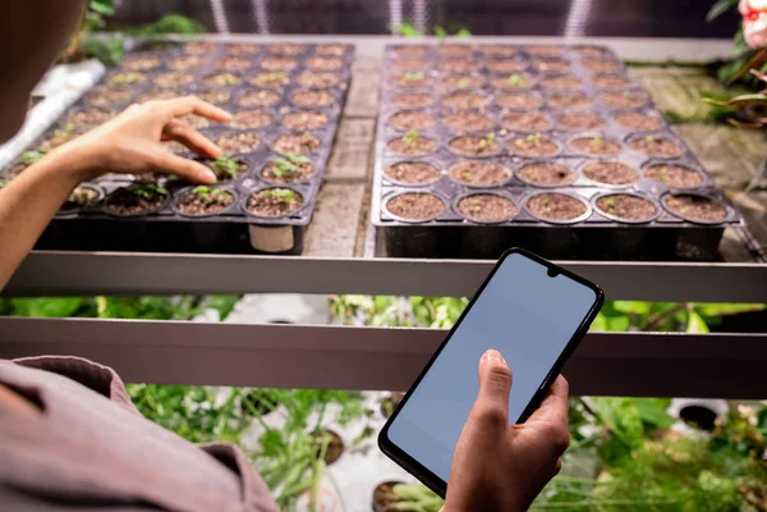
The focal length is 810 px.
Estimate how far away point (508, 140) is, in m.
0.750
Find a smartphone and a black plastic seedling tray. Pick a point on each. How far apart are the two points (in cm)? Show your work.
Smartphone: pixel (506, 325), depth: about 49.1 cm
Black plastic seedling tray: pixel (564, 152), depth: about 72.6 cm
Gap in the image plane: about 15.9 cm
Depth gap = 72.6 - 49.1 = 23.5 cm
Straight-line distance = sqrt(gap in the image plane^2 + depth gap^2) = sqrt(15.9^2 + 23.5^2) = 28.4 cm
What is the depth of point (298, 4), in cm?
96.5
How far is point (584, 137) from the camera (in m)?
0.758
